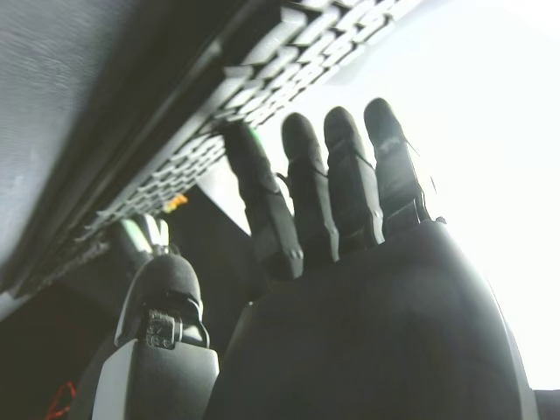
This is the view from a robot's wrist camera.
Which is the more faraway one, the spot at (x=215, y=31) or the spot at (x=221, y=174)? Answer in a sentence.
The spot at (x=221, y=174) is further away.
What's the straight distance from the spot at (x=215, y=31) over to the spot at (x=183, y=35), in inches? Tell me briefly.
0.4 in
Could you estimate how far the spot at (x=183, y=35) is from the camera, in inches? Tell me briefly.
Somewhere near 3.3 in.
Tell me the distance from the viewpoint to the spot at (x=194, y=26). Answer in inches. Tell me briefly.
3.2 in, roughly.
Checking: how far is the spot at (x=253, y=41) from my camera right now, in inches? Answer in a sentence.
The depth is 3.5 in.
